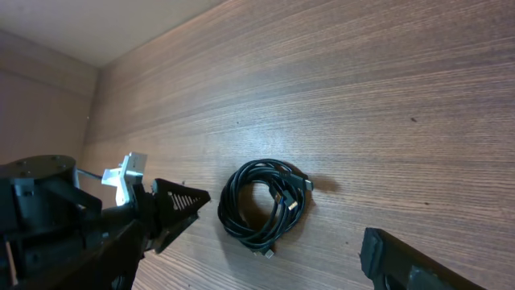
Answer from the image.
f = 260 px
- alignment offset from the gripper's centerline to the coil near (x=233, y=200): Left: 0.033 metres and down: 0.167 metres.
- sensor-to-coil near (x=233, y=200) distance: 0.389 metres.
